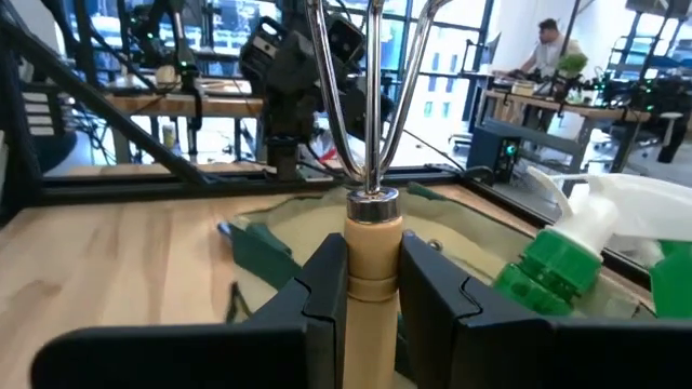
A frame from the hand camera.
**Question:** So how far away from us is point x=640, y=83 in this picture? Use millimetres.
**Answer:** 3050 millimetres

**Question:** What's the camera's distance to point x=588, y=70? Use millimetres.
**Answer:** 3247 millimetres

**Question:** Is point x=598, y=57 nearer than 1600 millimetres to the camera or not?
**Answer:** nope

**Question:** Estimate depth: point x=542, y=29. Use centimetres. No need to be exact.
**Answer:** 362 centimetres

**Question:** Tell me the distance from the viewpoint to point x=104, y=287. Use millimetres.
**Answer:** 345 millimetres

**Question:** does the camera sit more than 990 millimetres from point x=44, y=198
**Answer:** nope

